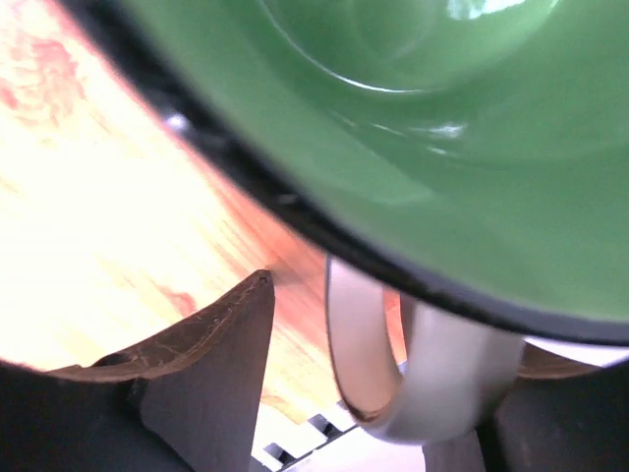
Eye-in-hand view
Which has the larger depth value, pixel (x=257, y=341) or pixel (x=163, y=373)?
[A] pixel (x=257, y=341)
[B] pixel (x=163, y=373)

A

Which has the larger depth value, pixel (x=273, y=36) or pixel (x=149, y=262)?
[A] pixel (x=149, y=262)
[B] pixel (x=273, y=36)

A

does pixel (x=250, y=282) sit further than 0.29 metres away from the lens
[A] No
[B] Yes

A

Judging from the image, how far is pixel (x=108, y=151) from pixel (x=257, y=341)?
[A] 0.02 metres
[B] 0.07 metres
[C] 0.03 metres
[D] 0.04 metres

B

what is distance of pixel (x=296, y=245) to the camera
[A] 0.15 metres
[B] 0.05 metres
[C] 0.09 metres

A

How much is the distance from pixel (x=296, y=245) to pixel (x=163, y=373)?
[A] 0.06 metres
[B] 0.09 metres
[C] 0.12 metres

B

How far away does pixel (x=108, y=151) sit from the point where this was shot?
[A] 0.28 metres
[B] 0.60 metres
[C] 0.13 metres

C

